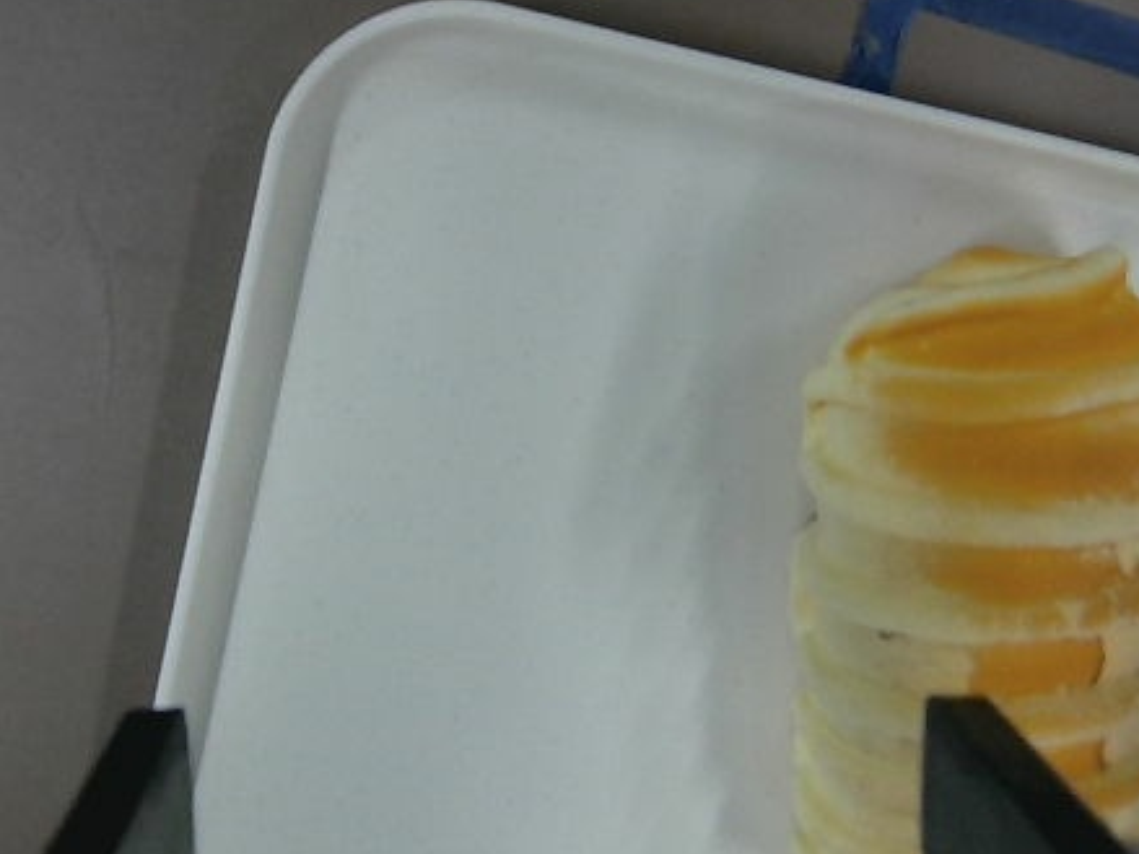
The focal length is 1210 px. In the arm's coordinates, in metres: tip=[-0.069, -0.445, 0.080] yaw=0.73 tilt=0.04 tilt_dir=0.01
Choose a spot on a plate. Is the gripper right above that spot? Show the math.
Plate: pixel (481, 663)
Spot straight below the gripper: (506, 528)
Offset right in the picture ≈ -0.005 m
Offset up in the picture ≈ -0.029 m
Picture right, in the arm's axes = (cos(yaw), sin(yaw)) = (cos(0.73), sin(0.73)) = (0.745, 0.667)
Picture up, in the arm's axes = (-sin(yaw), cos(yaw)) = (-0.667, 0.745)
Move = offset right × picture right + offset up × picture up = -0.005 × (0.745, 0.667) + (-0.029) × (-0.667, 0.745) = (0.016, -0.025) m
New position = tip + move = (-0.069, -0.445) + (0.016, -0.025) = (-0.053, -0.470) m
Distance to move = √(0.016² + (-0.025)²) = 0.030 m
Lined up (within 0.02 m)? 0.030 ≥ 0.02, so no
